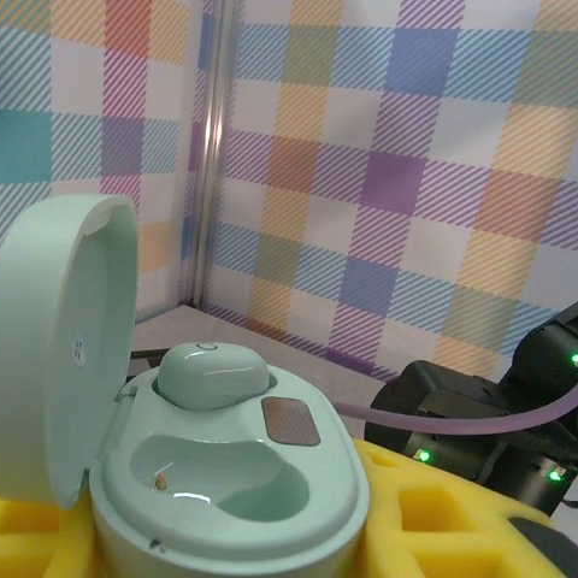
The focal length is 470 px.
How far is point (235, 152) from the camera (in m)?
0.886
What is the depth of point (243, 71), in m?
0.838
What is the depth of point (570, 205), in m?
0.629
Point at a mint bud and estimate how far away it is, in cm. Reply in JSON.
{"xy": [212, 373], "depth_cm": 8.2}
